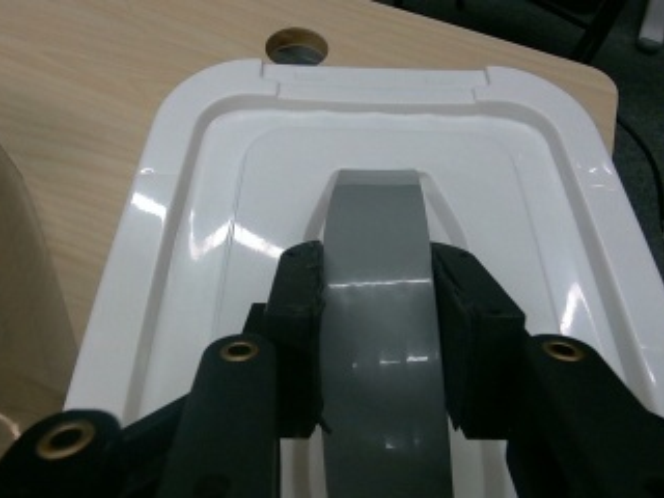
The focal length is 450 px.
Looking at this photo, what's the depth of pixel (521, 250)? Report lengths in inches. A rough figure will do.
about 7 in
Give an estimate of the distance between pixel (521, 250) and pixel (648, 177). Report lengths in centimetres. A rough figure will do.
about 117 cm
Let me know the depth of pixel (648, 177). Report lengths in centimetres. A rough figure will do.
about 111 cm
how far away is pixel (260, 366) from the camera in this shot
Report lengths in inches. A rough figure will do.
about 3 in
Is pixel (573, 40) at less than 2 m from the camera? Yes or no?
yes
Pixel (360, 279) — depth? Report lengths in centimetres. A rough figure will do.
about 9 cm
